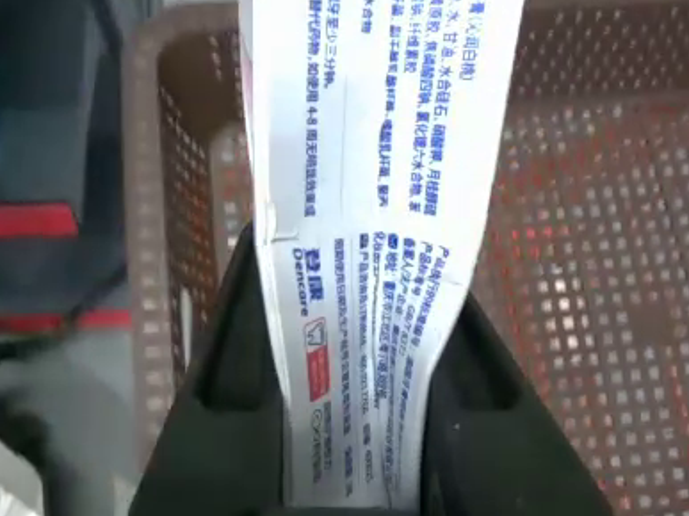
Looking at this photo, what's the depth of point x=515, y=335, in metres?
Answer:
The camera is separated from point x=515, y=335 by 0.379 m.
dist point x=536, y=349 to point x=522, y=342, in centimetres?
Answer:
The vector from point x=536, y=349 to point x=522, y=342 has a length of 1.0 cm.
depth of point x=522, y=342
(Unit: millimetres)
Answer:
Seen from the camera, point x=522, y=342 lies at a depth of 379 mm.
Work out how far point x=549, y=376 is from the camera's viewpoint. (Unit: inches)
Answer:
From where the picture was taken, point x=549, y=376 is about 14.8 in away.
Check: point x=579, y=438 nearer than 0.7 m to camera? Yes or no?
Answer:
Yes
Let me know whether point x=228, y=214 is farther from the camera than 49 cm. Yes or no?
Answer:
No
